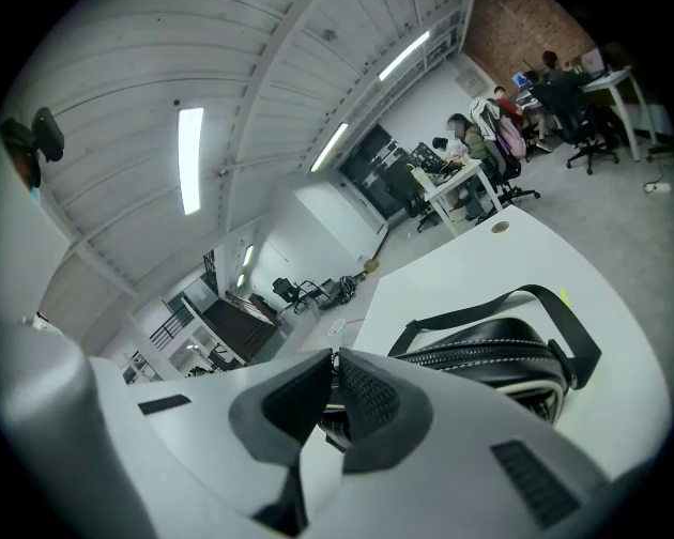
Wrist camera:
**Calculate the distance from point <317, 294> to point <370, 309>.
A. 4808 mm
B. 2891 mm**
B

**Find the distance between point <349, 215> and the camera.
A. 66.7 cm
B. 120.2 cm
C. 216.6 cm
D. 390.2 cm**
D

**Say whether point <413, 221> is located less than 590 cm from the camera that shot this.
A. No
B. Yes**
B

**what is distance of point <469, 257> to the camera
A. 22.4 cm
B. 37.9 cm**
B

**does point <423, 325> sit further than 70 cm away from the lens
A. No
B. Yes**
A

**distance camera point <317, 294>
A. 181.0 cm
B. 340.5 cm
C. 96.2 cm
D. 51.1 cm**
B

